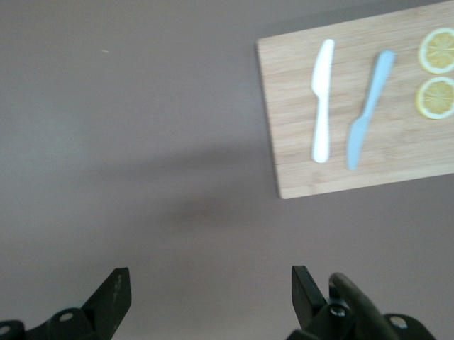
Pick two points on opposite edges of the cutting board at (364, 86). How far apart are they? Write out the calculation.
Real size: about 24.0 cm
Opposite edges: (354, 20), (379, 184)
Size in the image = sqrt((379 - 354)^2 + (184 - 20)^2) = 166 px
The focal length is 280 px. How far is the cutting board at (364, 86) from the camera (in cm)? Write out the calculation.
Depth = focal length * real size / size in the image = 280 * 24.0 / 166 = 40.5 cm
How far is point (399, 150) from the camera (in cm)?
40.5
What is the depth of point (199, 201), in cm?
44.4
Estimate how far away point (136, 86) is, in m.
0.420
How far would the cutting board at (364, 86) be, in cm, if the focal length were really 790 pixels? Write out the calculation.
Depth = focal length * real size / size in the image = 790 * 24.0 / 166 = 114.2 cm
